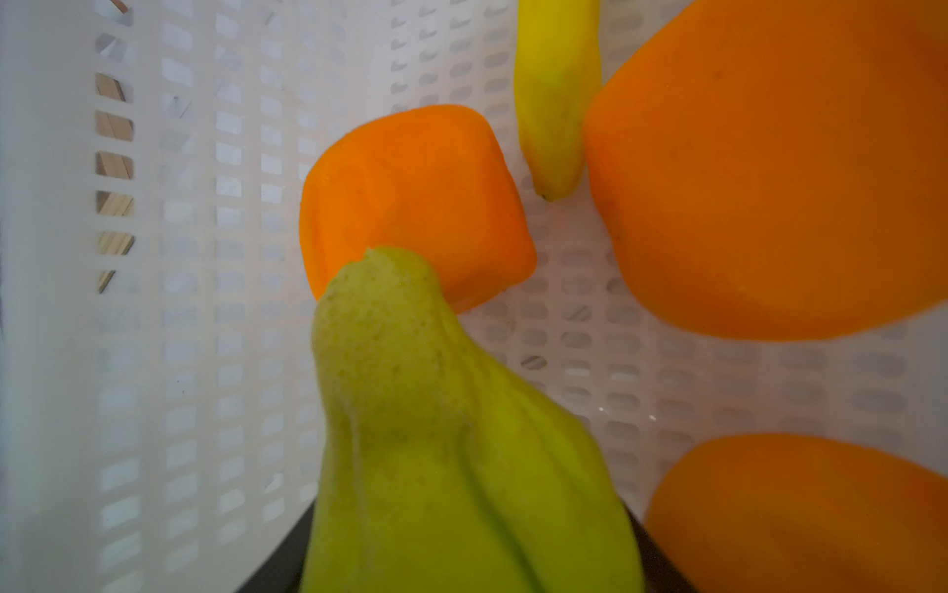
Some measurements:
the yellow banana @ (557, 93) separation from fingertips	4.2 in
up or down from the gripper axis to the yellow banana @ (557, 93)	up
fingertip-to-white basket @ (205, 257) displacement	3.2 in left, 1.8 in up and 1.5 in forward
